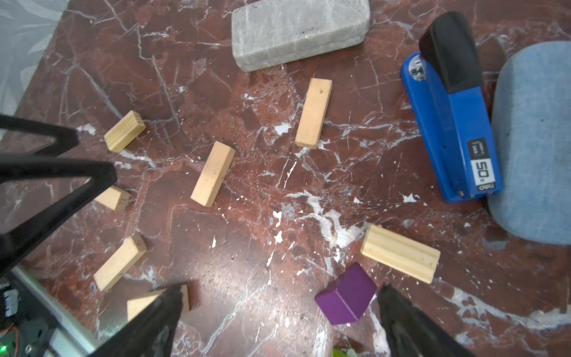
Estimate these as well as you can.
If a lid made to fit the blue stapler were put over the pale wood block @ (x=310, y=127), would it be too small?
no

A box must be placed so both the purple block @ (x=343, y=300) and the blue stapler are to its left in the image. Which one should it sit just beside, the blue stapler or the purple block @ (x=343, y=300)?
the blue stapler

Which is more likely to get stuck when fed through a small hole, the blue stapler or the pale wood block @ (x=310, y=127)?
the blue stapler

Scanning the image column by column from left to right, which do you reach first, the purple block @ (x=343, y=300) or the blue stapler?
the purple block

